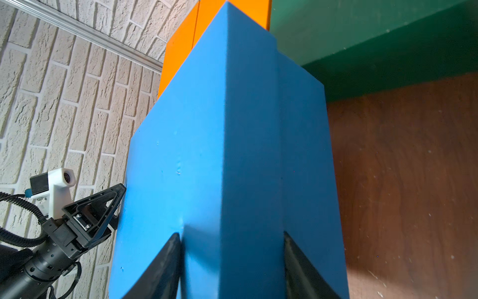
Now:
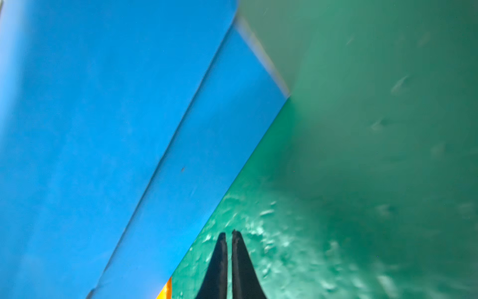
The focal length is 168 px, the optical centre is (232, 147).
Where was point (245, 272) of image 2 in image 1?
on the gripper
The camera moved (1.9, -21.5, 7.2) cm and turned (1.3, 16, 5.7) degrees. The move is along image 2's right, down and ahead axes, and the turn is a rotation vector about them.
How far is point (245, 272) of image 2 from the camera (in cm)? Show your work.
Same point in image 1: it moves with the camera, so can't triangulate
Depth by eye ≈ 6.8 cm
